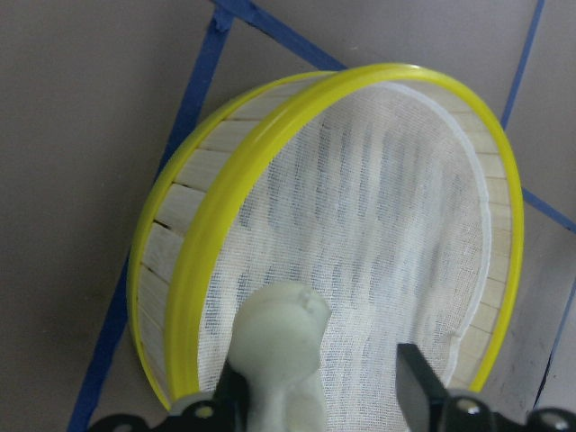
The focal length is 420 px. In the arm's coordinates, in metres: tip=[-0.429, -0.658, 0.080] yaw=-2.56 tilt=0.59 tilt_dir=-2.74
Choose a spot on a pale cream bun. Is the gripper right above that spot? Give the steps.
Pale cream bun: at (280, 351)
Spot straight below the gripper: (232, 300)
Offset right in the picture: about -0.023 m (measured in the arm's xy plane; from this camera angle, the point appears right of the landing spot)
Offset up in the picture: about 0.018 m (measured in the arm's xy plane; from this camera angle, the point appears below the landing spot)
Picture right, in the arm's axes = (cos(yaw), sin(yaw)) = (cos(-2.56), sin(-2.56)) = (-0.836, -0.549)
Picture up, in the arm's axes = (-sin(yaw), cos(yaw)) = (0.549, -0.836)
Move = offset right * picture right + offset up * picture up = -0.023 * (-0.836, -0.549) + 0.018 * (0.549, -0.836) = (0.029, -0.002) m
Target = tip + move = (-0.429, -0.658) + (0.029, -0.002) = (-0.400, -0.660) m
Distance to move = sqrt(0.029^2 + (-0.002)^2) = 0.029 m
Lined up (within 0.02 m)? 0.029 >= 0.02, so no
